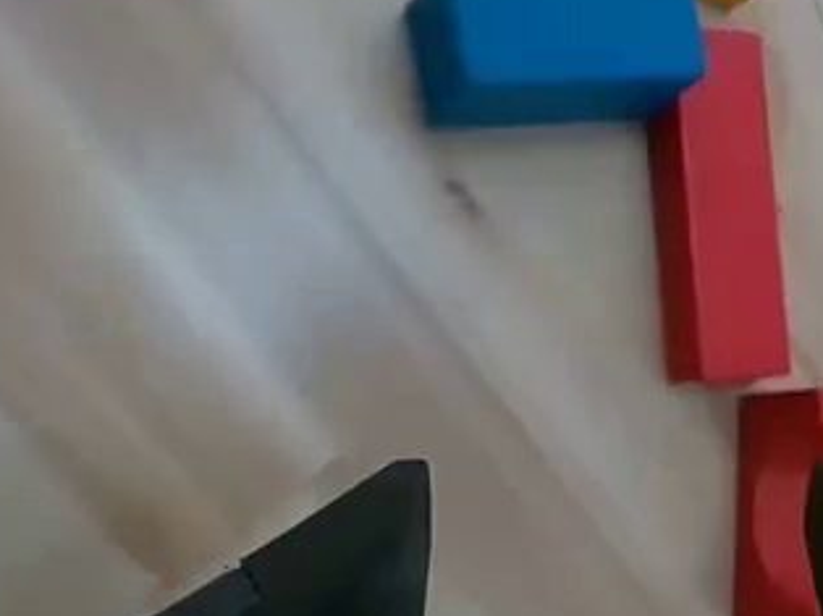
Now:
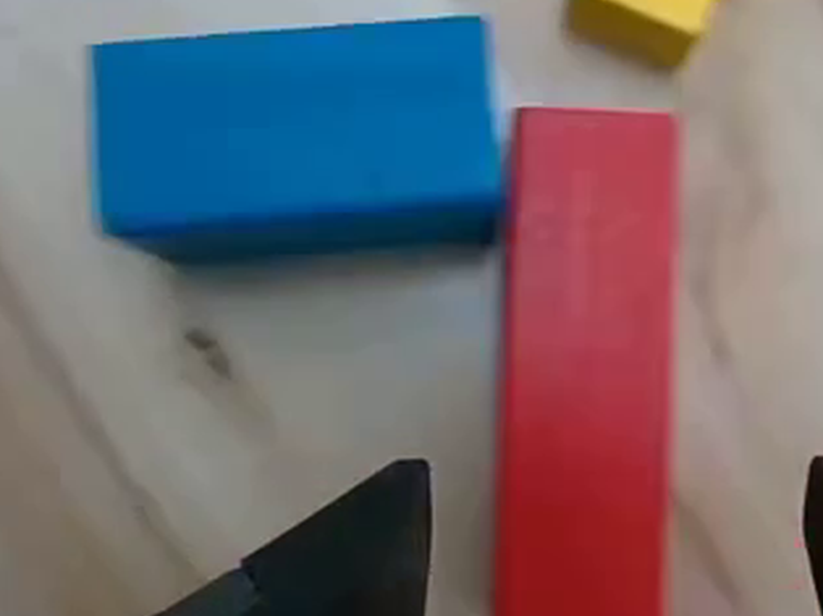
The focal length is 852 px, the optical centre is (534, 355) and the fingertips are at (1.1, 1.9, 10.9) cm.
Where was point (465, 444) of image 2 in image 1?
[632, 267]
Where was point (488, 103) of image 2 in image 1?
[694, 15]
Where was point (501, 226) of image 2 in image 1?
[662, 109]
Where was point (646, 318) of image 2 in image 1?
[758, 171]
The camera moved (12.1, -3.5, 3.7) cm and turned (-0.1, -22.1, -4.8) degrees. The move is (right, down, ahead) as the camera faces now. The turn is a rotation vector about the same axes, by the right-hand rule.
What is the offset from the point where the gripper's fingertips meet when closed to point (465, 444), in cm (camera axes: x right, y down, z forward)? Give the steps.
Same point in image 1: (632, 267)
Lens distortion: small
Without the rotation = (632, 267) rotated by (0.1, 22.1, 4.8) degrees = (1008, 278)
Disparity in x = 1008 − 465 = 543 px
Pixels from centre = 1008 − 534 = 474 px
Depth = (focal length × move right − pixels from centre × move ahead) ÷ disparity = (852 × 12.1 − 474 × 3.7) ÷ 543 = (10309.2 − 1753.8) ÷ 543 = 8555.4 ÷ 543 = 15.8 cm
Right of the camera = (x − centre x) × depth ÷ focal length = (465 − 534) × 15.8 ÷ 852 = -1.3 cm
Down from the camera = (y − centre y) × depth ÷ focal length = (444 − 355) × 15.8 ÷ 852 = 1.7 cm
Offset = (right, down, depth) − fingertips = (-1.3, 1.7, 15.8) − (1.1, 1.9, 10.9) = (-2.4, -0.2, 4.9) cm
Between the fingers? no
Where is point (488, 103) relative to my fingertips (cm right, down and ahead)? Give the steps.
Same point in image 1: (694, 15)
Lens distortion: small
Without the rotation = (694, 15) rotated by (0.1, 22.1, 4.8) degrees = (1118, -14)
Disparity in x = 1118 − 488 = 630 px
Pixels from centre = 1118 − 534 = 584 px
Depth = (focal length × move right − pixels from centre × move ahead) ÷ disparity = (852 × 12.1 − 584 × 3.7) ÷ 630 = (10309.2 − 2160.8) ÷ 630 = 8148.4 ÷ 630 = 12.9 cm
Right of the camera = (x − centre x) × depth ÷ focal length = (488 − 534) × 12.9 ÷ 852 = -0.7 cm
Down from the camera = (y − centre y) × depth ÷ focal length = (103 − 355) × 12.9 ÷ 852 = -3.8 cm
Offset = (right, down, depth) − fingertips = (-0.7, -3.8, 12.9) − (1.1, 1.9, 10.9) = (-1.8, -5.7, 2.0) cm
Between the fingers? no
